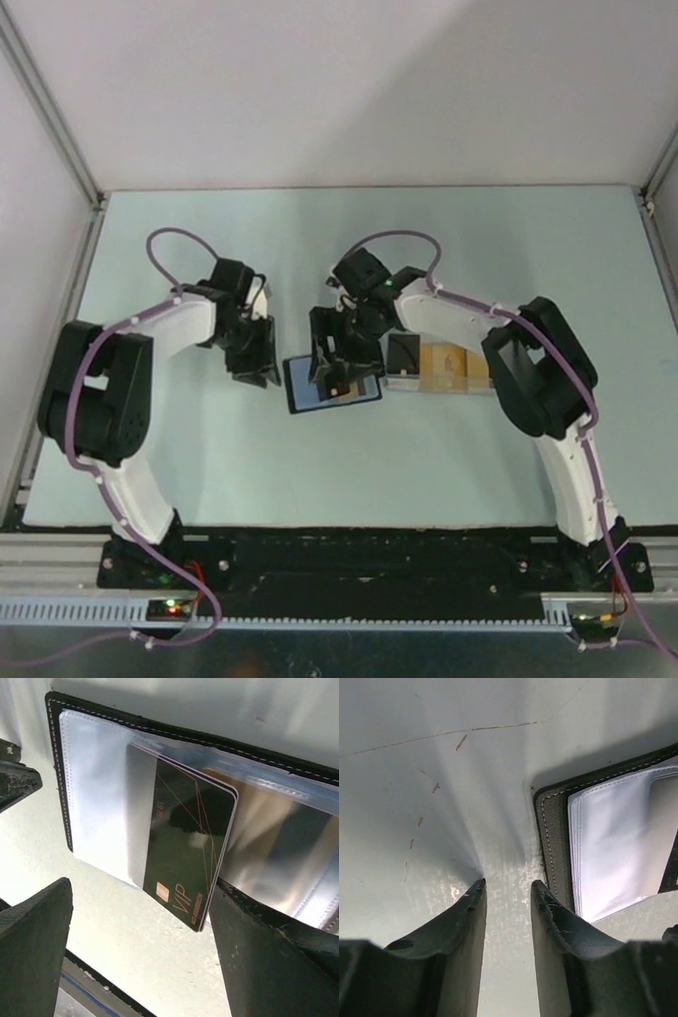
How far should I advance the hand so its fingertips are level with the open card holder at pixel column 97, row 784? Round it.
~4 cm.
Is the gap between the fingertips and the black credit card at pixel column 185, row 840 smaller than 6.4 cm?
Yes.
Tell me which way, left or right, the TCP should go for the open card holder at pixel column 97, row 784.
Left.
